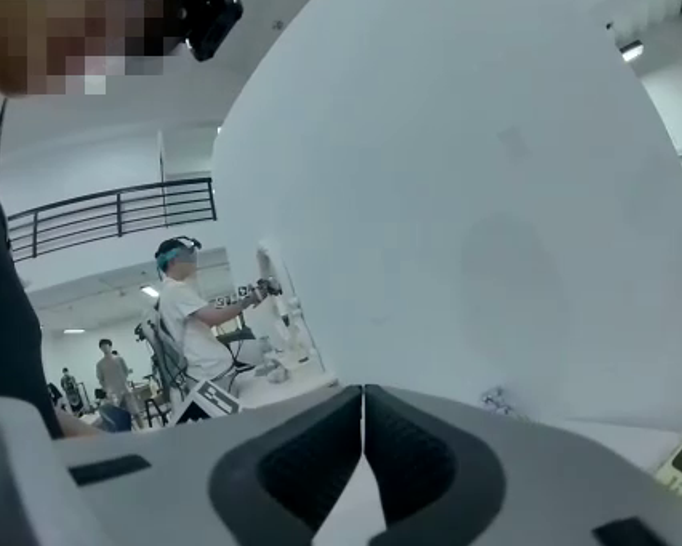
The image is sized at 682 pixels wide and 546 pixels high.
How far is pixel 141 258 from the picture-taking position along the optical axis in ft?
10.363

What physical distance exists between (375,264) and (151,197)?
177.22 inches

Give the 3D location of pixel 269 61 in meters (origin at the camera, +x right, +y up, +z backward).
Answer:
(-0.447, 1.237, -1.121)

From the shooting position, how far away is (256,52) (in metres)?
3.422

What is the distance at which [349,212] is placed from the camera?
2.605 ft

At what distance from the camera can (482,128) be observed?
1.234ft

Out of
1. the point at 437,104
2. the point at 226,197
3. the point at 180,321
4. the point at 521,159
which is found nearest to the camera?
the point at 521,159

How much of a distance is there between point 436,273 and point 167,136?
5355 millimetres

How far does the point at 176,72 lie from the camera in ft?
10.246

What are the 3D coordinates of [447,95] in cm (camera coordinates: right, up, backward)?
(22.2, 38.4, -41.3)

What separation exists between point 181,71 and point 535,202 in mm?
5541

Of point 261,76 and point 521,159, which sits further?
point 261,76

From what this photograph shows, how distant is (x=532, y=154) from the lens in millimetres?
316

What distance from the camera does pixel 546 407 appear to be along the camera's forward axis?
1.192 feet

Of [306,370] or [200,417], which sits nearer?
[200,417]

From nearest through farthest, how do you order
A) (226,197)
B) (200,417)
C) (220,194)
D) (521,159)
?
(200,417) → (521,159) → (226,197) → (220,194)

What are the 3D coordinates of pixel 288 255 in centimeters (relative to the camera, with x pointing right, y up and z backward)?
(-29.3, 9.8, -134.0)

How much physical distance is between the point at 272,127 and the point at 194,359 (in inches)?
53.44

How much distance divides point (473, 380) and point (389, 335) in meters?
0.298

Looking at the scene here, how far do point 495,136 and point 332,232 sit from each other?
64.6 cm

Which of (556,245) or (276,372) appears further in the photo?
(276,372)

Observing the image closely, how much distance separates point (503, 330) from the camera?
0.433m

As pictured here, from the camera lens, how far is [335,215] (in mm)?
868
